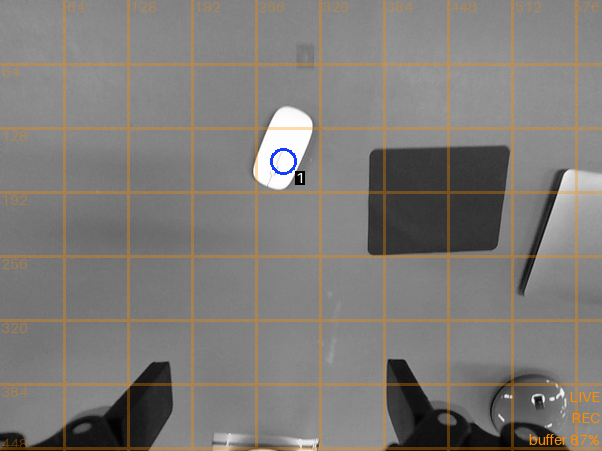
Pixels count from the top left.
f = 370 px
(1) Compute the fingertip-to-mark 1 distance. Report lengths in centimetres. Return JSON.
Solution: {"result_cm": 38}
